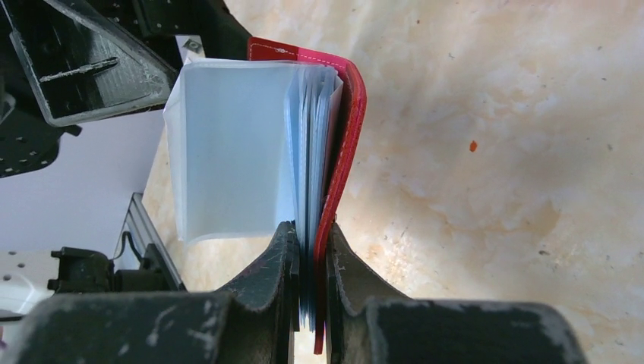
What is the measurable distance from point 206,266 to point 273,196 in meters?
0.329

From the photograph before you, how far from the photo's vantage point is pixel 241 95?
0.136 metres

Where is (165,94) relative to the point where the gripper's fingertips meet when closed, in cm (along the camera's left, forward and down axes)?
(7.0, 0.5, -6.3)

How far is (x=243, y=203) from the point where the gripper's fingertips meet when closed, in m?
0.036

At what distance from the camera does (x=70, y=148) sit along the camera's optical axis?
0.633m

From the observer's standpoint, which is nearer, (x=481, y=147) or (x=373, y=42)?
(x=481, y=147)

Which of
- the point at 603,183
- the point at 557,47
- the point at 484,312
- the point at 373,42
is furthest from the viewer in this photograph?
the point at 373,42

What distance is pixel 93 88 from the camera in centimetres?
17.5

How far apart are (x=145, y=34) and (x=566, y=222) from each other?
0.934 ft

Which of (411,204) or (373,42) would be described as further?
(373,42)

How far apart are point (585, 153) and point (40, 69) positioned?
0.936 feet

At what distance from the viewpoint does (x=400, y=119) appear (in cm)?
25.4

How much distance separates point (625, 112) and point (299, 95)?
0.529ft

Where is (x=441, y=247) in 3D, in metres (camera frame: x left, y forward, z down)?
(-0.078, 0.213, 0.041)

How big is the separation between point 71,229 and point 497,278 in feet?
2.668

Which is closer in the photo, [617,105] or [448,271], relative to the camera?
[617,105]

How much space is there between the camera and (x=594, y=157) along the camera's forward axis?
0.164 meters

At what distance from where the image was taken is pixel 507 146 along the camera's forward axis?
0.195 metres

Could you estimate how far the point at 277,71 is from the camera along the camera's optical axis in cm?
13.7

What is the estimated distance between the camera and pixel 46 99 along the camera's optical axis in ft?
0.563

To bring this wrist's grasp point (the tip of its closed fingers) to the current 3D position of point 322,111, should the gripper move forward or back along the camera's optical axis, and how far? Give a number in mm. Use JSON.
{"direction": "back", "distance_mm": 36}

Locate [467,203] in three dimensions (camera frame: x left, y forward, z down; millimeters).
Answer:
(-91, 206, 12)

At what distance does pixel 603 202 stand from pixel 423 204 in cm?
9.7

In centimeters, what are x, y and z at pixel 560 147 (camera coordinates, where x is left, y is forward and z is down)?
(-12.8, 17.5, -2.0)

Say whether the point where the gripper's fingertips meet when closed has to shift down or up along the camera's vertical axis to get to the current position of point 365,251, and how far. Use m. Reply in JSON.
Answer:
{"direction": "down", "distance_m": 0.032}

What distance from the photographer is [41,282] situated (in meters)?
0.390

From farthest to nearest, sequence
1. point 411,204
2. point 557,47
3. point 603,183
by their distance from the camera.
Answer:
point 411,204 > point 557,47 > point 603,183
